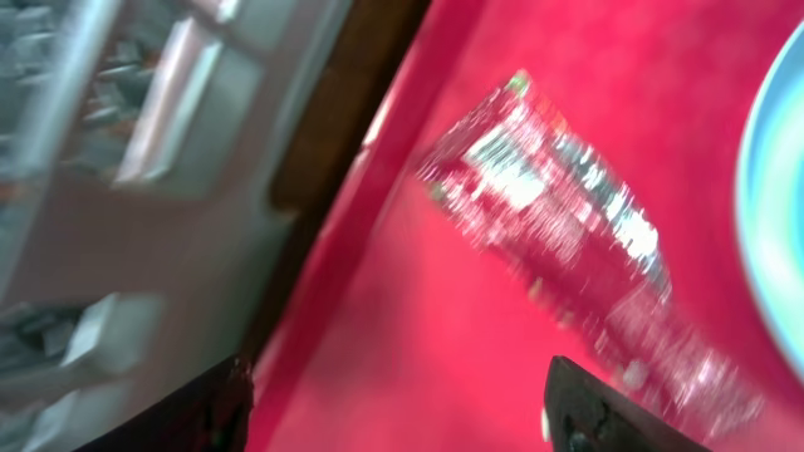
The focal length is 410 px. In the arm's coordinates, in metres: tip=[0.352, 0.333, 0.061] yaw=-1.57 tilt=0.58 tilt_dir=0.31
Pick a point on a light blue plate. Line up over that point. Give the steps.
Light blue plate: pixel (771, 148)
Going straight down, the gripper lands at: (433, 333)
Gap right in the image ~ 0.114 m
Gap up in the image ~ 0.064 m
Image right, in the arm's axes = (cos(yaw), sin(yaw)) = (cos(-1.57), sin(-1.57)) = (0.001, -1.000)
Image up, in the arm's axes = (-sin(yaw), cos(yaw)) = (1.000, 0.001)
Move = gap right * image right + gap up * image up = 0.114 * (0.001, -1.000) + 0.064 * (1.000, 0.001) = (0.064, -0.114) m
New position = tip + move = (0.352, 0.333) + (0.064, -0.114) = (0.416, 0.219) m
Length of the move = sqrt(0.064**2 + (-0.114)**2) = 0.131 m
Lined up before the move (within 0.02 m)? 0.131 >= 0.02, so no
